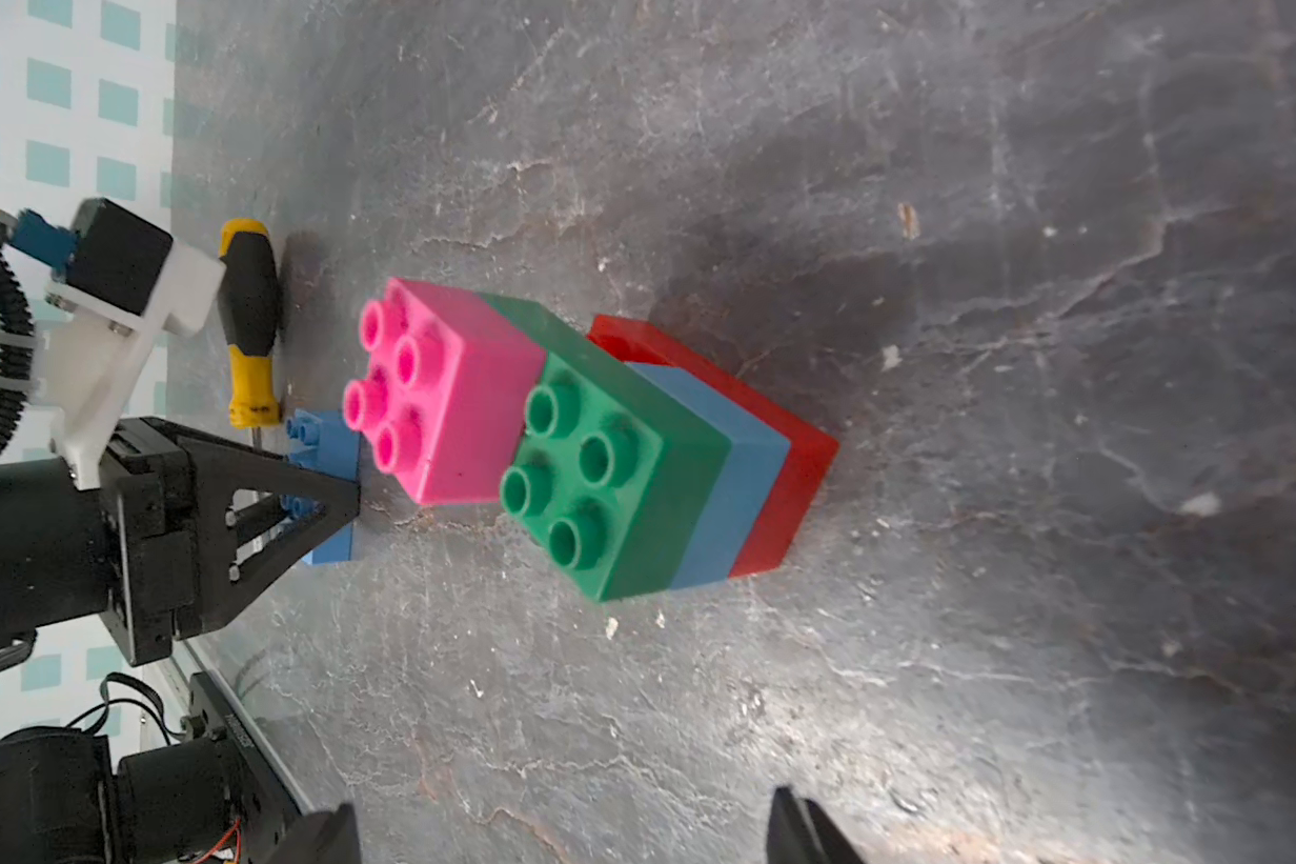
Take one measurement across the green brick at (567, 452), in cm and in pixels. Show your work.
Actual span ≈ 3.4 cm
Endpoints: (520, 522), (627, 366)
Apparent span = √((627 - 520)² + (522 - 366)²) = 189 px
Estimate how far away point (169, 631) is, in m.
0.257
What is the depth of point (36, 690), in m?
0.662
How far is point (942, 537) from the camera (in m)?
0.134
